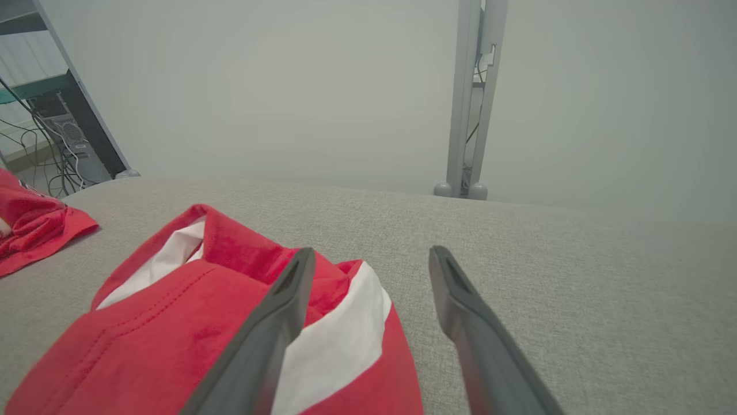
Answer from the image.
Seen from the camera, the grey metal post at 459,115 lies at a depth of 54.7 cm.
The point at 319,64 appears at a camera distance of 56.3 cm.
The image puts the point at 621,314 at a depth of 19.2 cm.
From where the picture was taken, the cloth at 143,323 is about 11.7 cm away.
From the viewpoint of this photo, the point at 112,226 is 34.0 cm away.
